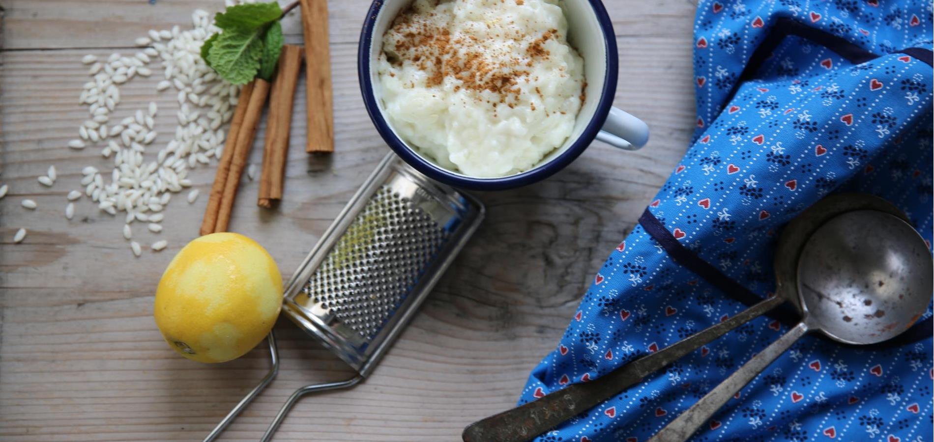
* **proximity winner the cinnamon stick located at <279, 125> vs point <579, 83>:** point <579, 83>
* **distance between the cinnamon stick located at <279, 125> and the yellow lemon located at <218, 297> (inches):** 4
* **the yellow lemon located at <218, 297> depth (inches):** 15
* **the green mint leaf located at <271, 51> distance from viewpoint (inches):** 17
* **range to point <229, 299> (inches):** 15
